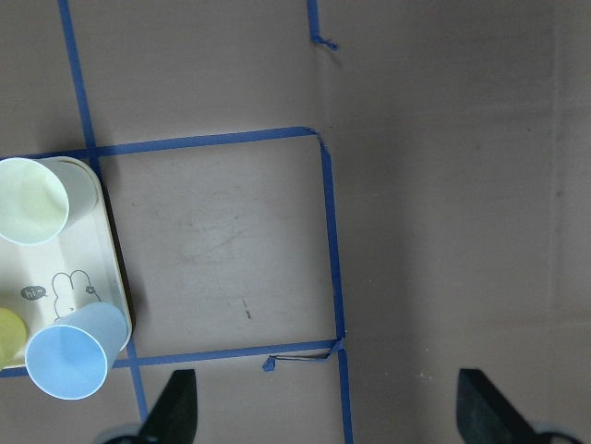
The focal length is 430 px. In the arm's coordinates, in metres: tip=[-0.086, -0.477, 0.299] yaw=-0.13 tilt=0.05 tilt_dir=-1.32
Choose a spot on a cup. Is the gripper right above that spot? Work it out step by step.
Cup: pixel (70, 355)
Going straight down, the gripper lands at: (306, 232)
Offset right in the image ≈ -0.251 m
Offset up in the image ≈ -0.121 m
Image right, in the arm's axes = (cos(yaw), sin(yaw)) = (cos(-0.13), sin(-0.13)) = (0.992, -0.130)
Image up, in the arm's axes = (-sin(yaw), cos(yaw)) = (0.130, 0.992)
Move = offset right × image right + offset up × image up = -0.251 × (0.992, -0.130) + (-0.121) × (0.130, 0.992) = (-0.265, -0.087) m
New position = tip + move = (-0.086, -0.477) + (-0.265, -0.087) = (-0.351, -0.564) m
Distance to move = √((-0.265)² + (-0.087)²) = 0.279 m
Lined up (within 0.02 m)? 0.279 ≥ 0.02, so no
